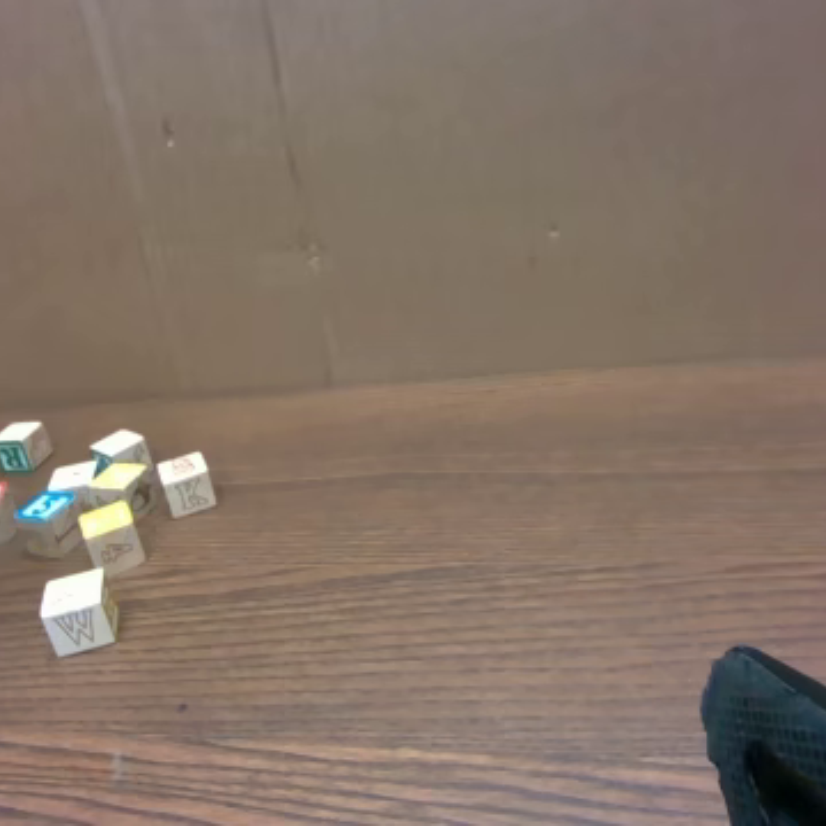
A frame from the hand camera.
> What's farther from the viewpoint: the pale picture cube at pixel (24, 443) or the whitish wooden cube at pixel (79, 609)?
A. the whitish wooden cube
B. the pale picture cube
B
